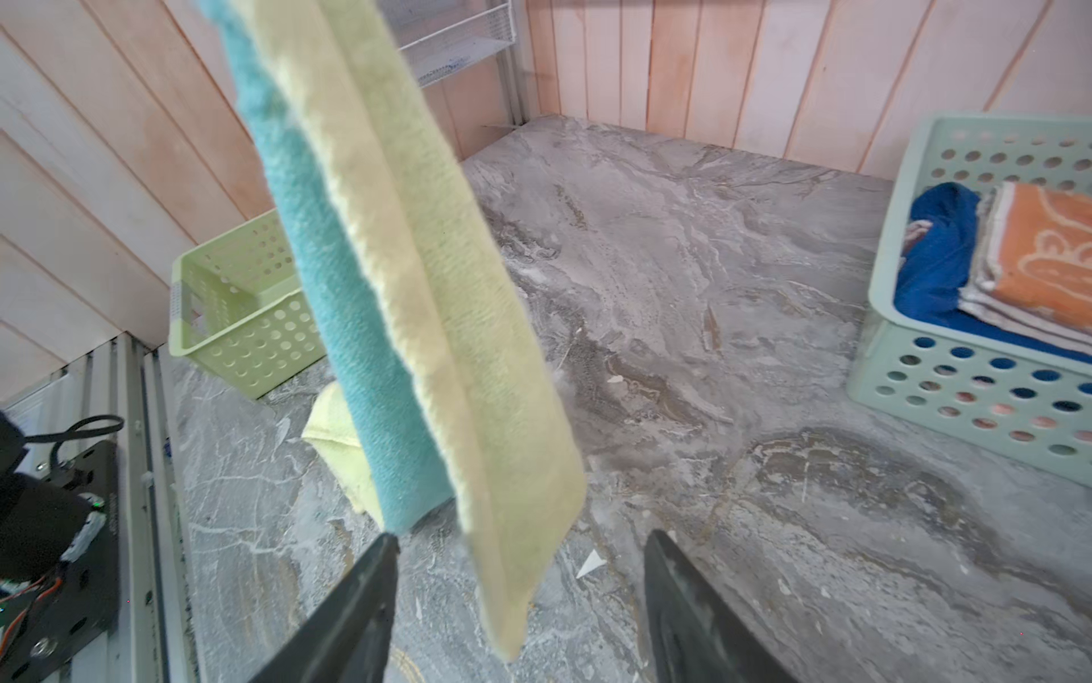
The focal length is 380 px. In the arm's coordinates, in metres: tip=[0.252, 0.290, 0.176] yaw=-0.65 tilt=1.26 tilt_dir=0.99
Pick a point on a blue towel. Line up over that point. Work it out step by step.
Blue towel: pixel (934, 271)
Spot straight below the gripper: (580, 655)
Error right in the image ≈ 0.270 m
Error up in the image ≈ 0.180 m
Image right, in the arm's axes = (cos(yaw), sin(yaw)) = (cos(-0.65), sin(-0.65)) = (0.796, -0.605)
Image up, in the arm's axes = (-sin(yaw), cos(yaw)) = (0.605, 0.796)
Move = error right × image right + error up × image up = 0.270 × (0.796, -0.605) + 0.180 × (0.605, 0.796) = (0.324, -0.020) m
New position = tip + move = (0.252, 0.290) + (0.324, -0.020) = (0.576, 0.270) m
Distance to move = √(0.324² + (-0.020)²) = 0.325 m
Lined up before moving (within 0.02 m)? 0.325 ≥ 0.02, so no
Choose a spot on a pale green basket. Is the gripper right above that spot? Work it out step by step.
Pale green basket: pixel (244, 330)
Spot straight below the gripper: (580, 655)
Error right in the image ≈ -0.267 m
Error up in the image ≈ 0.215 m
Image right, in the arm's axes = (cos(yaw), sin(yaw)) = (cos(-0.65), sin(-0.65)) = (0.796, -0.605)
Image up, in the arm's axes = (-sin(yaw), cos(yaw)) = (0.605, 0.796)
Move = error right × image right + error up × image up = -0.267 × (0.796, -0.605) + 0.215 × (0.605, 0.796) = (-0.082, 0.333) m
New position = tip + move = (0.252, 0.290) + (-0.082, 0.333) = (0.170, 0.623) m
Distance to move = √((-0.082)² + 0.333²) = 0.343 m
Lined up (within 0.02 m)? 0.343 ≥ 0.02, so no
